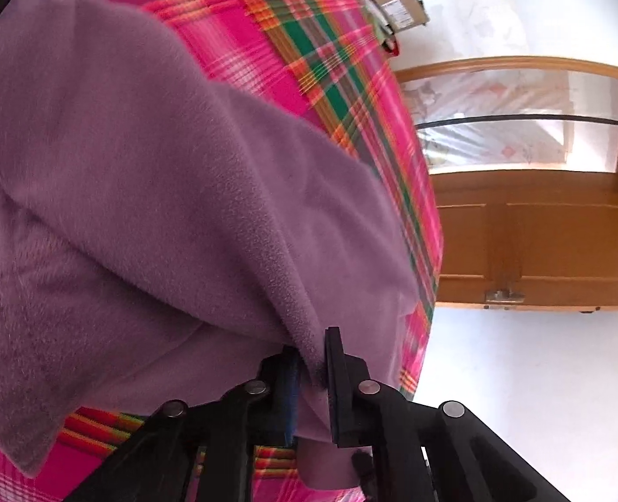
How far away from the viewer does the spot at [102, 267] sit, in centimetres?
8.2 cm
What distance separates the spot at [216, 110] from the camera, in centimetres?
8.9 cm
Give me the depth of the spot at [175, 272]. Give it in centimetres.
9.3 cm
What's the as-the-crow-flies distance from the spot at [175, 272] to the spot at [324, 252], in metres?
0.100 m
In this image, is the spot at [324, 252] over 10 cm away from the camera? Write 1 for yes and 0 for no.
1
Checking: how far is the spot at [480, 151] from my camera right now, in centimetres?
146.9 cm
